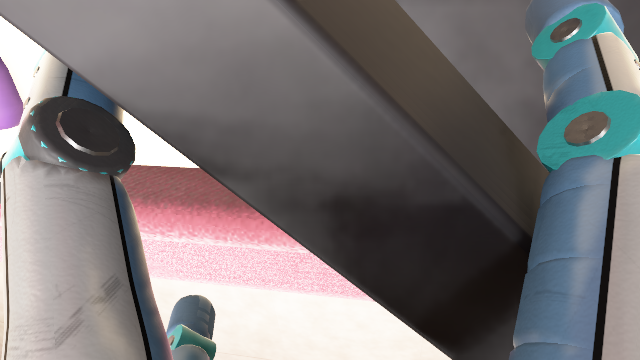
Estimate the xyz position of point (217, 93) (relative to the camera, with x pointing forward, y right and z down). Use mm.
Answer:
(54, -13, -11)

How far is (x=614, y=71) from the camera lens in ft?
0.212

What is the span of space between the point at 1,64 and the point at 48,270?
46.2 centimetres

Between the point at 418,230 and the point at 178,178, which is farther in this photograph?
the point at 178,178

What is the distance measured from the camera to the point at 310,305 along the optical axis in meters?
1.958

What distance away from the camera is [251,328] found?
218.1cm

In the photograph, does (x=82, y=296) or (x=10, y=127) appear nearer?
(x=82, y=296)

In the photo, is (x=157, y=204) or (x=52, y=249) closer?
(x=52, y=249)

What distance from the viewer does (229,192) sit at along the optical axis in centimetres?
73.7

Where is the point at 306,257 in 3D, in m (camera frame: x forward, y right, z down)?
(0.979, -0.031, 0.180)

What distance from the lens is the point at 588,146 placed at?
0.058 m

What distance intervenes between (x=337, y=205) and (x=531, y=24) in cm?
6.3

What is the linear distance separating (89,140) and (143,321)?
1.09 inches

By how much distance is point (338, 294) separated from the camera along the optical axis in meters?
1.047

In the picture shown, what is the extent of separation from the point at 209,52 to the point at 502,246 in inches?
1.89

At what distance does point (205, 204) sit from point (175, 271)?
0.477m

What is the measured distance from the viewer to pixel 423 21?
0.475 ft

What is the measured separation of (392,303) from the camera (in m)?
0.075

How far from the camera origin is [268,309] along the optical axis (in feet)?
6.702

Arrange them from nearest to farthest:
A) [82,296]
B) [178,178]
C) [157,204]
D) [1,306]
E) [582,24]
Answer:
1. [82,296]
2. [582,24]
3. [157,204]
4. [178,178]
5. [1,306]

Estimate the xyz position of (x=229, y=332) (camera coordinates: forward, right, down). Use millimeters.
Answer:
(2247, -483, 814)

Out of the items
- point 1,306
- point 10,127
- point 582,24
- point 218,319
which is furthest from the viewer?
point 1,306

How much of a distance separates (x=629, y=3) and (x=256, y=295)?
1988 millimetres
